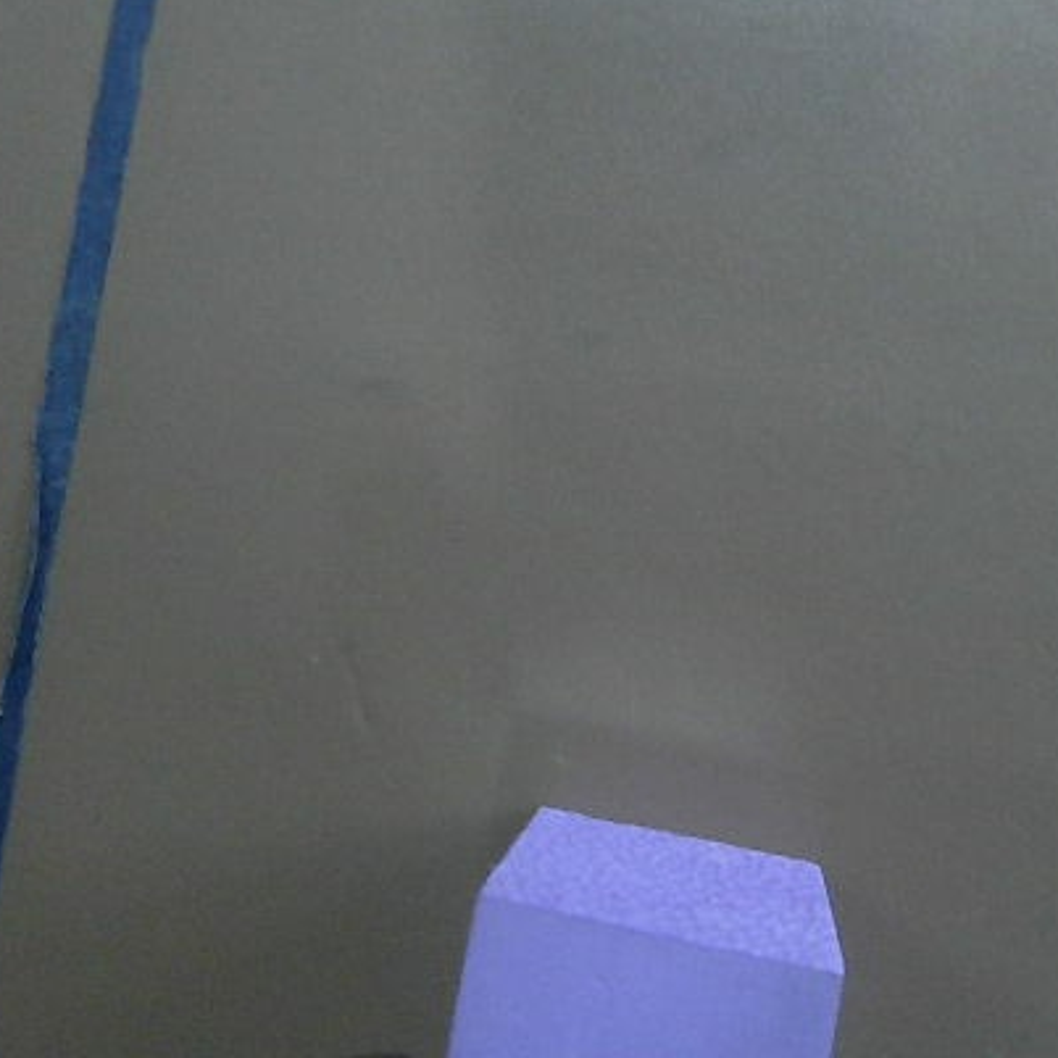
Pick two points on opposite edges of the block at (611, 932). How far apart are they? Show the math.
True size ≈ 6.2 cm
Edge pixels: (472, 932), (835, 932)
Apparent size = 835 - 472 = 363 px
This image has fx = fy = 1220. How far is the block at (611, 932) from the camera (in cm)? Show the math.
Distance from the camera = focal length · true size / apparent size = 1220 · 6.2 / 363 = 20.8 cm
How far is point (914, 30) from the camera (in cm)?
26.6
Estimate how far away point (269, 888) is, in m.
0.259
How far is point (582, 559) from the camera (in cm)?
26.1
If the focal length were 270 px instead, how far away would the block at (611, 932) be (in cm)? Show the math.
Distance from the camera = focal length · true size / apparent size = 270 · 6.2 / 363 = 4.6 cm
